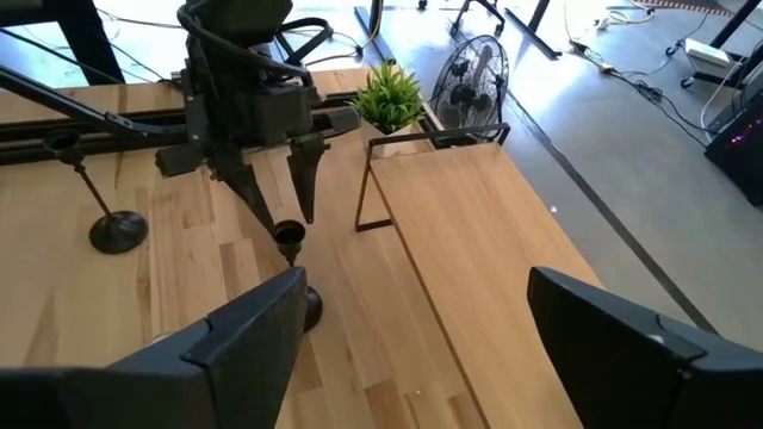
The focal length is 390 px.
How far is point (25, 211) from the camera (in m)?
0.530
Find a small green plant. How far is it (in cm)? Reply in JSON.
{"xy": [388, 105], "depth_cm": 61.3}
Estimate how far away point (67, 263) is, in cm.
49.4
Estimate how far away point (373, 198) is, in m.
0.644
